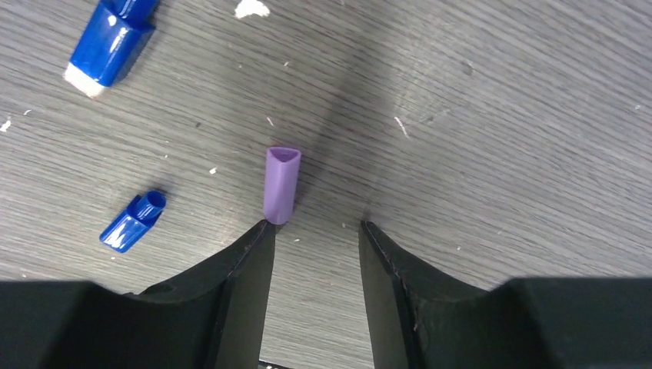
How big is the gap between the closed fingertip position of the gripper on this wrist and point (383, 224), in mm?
31

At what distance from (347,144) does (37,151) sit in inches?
4.85

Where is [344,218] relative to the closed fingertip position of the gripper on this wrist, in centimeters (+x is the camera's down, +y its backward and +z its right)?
(-0.5, 0.1, 1.3)

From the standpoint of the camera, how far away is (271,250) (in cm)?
13.7

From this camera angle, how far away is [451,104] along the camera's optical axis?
11.9cm

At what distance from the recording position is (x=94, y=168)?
135 mm

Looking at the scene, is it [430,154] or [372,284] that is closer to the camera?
[372,284]

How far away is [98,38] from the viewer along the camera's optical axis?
0.097m

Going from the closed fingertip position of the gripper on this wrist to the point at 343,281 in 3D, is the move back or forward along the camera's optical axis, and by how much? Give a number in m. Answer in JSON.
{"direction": "forward", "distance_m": 0.021}

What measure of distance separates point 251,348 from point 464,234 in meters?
0.105

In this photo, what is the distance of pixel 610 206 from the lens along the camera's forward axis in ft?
0.468

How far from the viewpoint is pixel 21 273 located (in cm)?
17.0

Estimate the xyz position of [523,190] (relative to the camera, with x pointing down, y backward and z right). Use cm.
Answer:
(0.1, -13.8, 8.4)

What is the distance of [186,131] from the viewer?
12.6 cm

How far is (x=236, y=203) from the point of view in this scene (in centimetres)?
14.4

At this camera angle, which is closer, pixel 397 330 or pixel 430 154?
pixel 397 330

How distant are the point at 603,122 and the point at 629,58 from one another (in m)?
0.023

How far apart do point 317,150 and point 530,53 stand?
0.260 ft

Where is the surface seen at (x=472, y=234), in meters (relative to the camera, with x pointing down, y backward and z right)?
(0.021, -0.152, 0.069)

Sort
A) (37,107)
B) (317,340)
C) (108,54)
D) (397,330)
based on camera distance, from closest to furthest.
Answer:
(397,330) < (108,54) < (37,107) < (317,340)

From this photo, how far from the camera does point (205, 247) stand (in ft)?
0.520

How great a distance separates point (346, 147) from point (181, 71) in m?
0.064

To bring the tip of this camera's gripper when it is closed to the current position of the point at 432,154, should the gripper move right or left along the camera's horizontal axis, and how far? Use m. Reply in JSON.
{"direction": "right", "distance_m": 0.046}

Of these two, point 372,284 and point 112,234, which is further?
point 112,234

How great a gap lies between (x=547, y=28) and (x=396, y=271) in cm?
9.1

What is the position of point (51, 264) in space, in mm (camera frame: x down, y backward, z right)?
(39, -166, -137)

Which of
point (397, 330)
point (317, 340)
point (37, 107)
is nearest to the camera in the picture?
point (397, 330)
